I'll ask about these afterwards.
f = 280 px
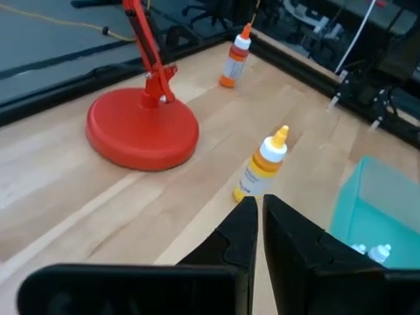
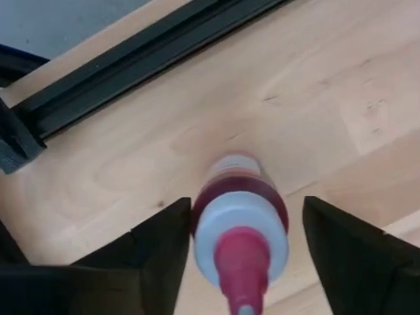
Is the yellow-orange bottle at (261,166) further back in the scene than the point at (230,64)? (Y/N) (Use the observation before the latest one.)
N
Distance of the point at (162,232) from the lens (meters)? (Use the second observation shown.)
0.073 metres
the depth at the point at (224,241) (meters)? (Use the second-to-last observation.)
0.067 metres
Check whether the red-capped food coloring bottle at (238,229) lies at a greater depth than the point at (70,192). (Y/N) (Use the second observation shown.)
N
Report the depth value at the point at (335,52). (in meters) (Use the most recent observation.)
0.154 metres
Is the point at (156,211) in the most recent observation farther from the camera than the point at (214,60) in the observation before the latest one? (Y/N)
N
